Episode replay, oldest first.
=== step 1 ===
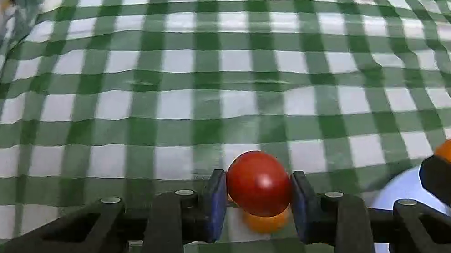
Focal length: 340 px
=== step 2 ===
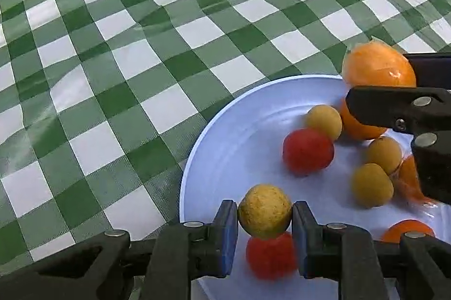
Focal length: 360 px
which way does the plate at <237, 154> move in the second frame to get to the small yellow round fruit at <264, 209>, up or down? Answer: down
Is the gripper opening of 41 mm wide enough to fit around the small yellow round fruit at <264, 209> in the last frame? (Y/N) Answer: Y
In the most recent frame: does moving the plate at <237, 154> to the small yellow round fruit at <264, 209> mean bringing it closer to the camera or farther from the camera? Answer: closer
